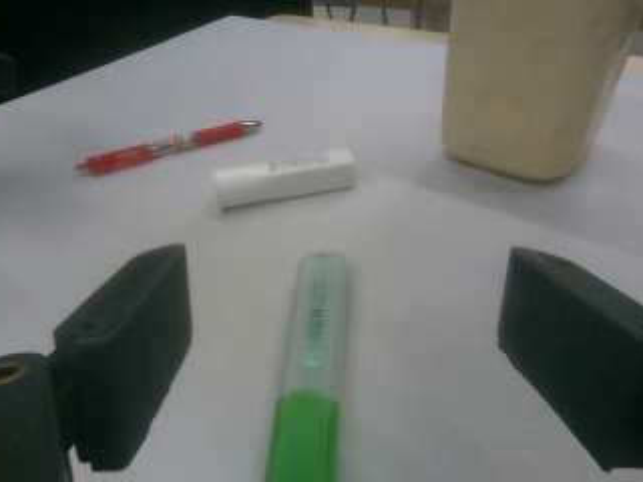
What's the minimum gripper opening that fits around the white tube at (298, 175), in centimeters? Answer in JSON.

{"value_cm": 2.1}

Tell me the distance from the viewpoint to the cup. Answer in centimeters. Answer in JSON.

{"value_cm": 21.8}

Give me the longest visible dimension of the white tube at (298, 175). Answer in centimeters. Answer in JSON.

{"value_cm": 8.6}

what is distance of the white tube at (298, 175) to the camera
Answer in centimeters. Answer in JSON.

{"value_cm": 27.0}

